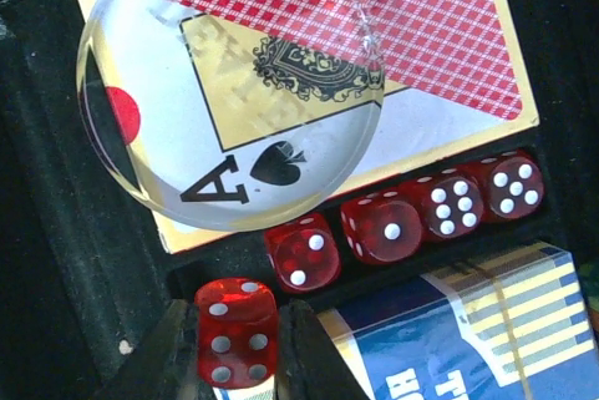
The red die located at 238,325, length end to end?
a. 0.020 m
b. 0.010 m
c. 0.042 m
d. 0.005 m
a. 0.020 m
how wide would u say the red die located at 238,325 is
0.014 m
